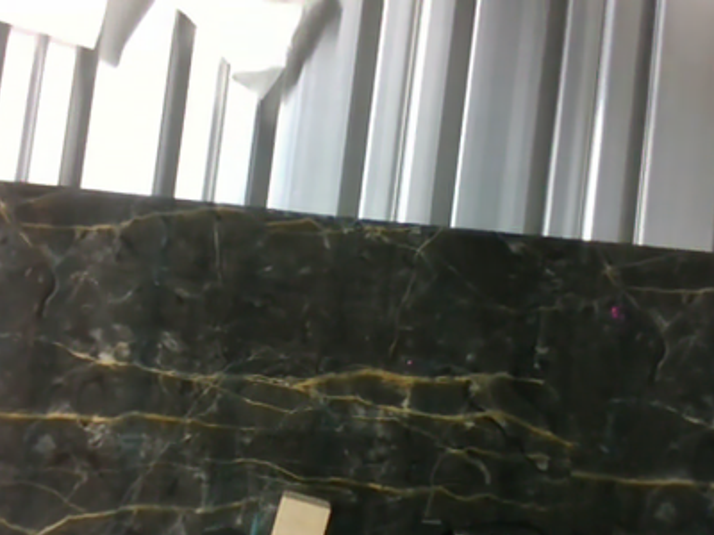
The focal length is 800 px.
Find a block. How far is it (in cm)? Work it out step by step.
Position in the image: (297, 525)
Edges: (273, 518), (325, 531)
Span in the image = √((325 - 273)² + (531 - 518)²) = 54 px
Physical span ≈ 2.1 cm
Distance = focal length × physical span / span in the image = 800 × 2.1 / 54 = 31.1 cm
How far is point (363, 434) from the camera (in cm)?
33.6
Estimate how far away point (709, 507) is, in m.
0.335
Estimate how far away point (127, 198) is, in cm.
34.3
